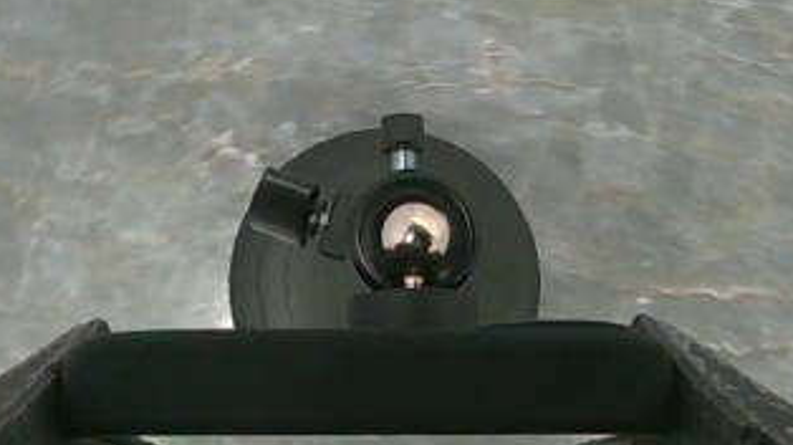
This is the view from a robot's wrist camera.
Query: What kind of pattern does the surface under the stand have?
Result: Mottled, marble-like with pale veins
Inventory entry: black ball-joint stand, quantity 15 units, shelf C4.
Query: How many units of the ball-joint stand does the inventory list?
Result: The inventory lists 15 units.
Query: So how long's the item seen at column 369, row 383, in cm?
Result: I'd say 7.5 cm.
Query: Width of the item seen at column 369, row 383 please. Measure in cm.
Result: Roughly 1.1 cm.
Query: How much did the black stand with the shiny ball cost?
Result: The photo can't tell me what the stand cost.
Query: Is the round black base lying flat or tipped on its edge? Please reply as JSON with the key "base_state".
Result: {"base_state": "flat"}
